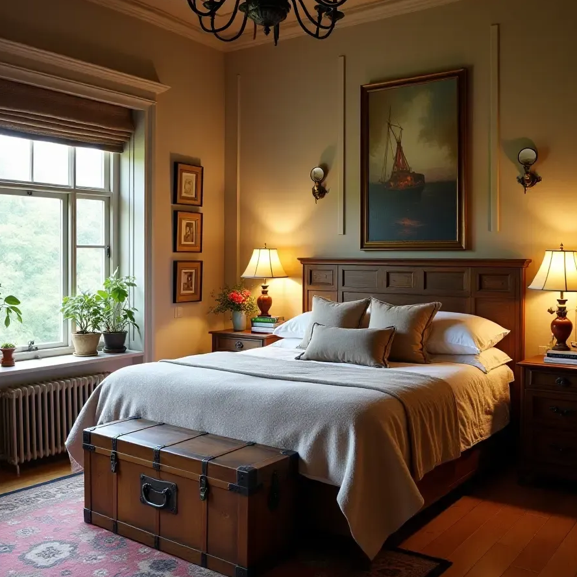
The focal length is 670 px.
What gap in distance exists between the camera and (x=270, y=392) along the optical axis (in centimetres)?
330

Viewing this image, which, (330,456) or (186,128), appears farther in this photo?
(186,128)

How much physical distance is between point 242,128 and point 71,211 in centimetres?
177

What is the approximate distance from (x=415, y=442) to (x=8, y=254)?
307cm

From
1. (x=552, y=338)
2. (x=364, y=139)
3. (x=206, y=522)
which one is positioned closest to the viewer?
(x=206, y=522)

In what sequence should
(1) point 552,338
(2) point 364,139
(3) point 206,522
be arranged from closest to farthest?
(3) point 206,522 < (1) point 552,338 < (2) point 364,139

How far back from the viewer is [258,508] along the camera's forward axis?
289 centimetres

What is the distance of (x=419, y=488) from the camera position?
3.39 metres

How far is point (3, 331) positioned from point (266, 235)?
230cm

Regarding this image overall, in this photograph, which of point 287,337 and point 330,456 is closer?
point 330,456

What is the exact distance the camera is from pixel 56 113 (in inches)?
182

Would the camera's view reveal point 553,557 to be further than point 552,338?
No

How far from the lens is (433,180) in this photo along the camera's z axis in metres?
4.92

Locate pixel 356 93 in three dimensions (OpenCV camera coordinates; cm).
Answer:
(54, -153, 531)

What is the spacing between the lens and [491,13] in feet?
15.3

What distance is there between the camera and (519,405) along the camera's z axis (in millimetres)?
4525

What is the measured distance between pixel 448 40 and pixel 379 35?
57 centimetres

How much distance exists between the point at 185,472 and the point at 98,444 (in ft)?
2.00

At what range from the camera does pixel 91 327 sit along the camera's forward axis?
196 inches

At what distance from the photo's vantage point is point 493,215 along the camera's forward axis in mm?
4702

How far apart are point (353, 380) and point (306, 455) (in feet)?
1.94

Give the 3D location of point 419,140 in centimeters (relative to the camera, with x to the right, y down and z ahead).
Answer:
(97, -109, 497)

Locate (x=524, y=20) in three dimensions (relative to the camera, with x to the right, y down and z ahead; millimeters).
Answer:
(1586, -1805, 4555)
